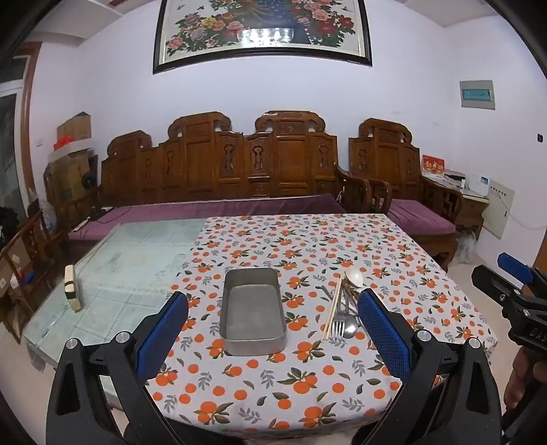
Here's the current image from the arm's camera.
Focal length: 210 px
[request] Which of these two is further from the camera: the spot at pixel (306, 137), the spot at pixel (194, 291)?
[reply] It's the spot at pixel (306, 137).
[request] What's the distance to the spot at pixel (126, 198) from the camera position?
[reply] That's 1.52 metres.
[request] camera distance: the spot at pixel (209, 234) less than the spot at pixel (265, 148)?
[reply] yep
